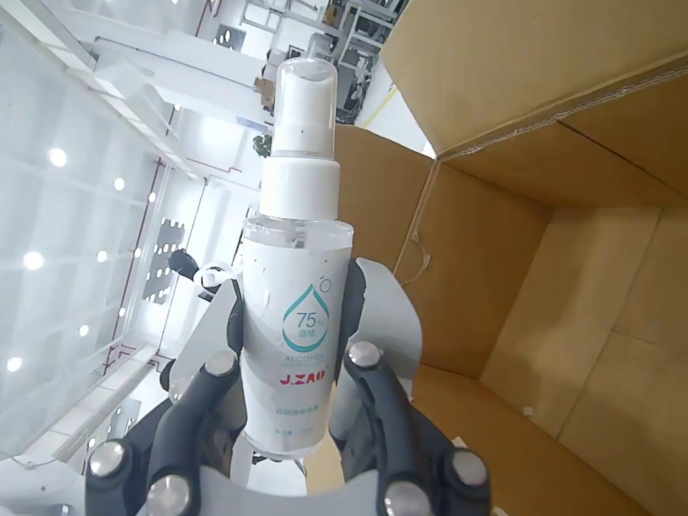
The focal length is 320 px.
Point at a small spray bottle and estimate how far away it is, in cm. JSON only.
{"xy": [297, 249], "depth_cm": 10.4}
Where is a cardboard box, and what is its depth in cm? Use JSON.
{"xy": [560, 256], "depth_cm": 32.5}
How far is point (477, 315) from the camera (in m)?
0.369
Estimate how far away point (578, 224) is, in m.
0.313
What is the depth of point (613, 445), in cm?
22.8
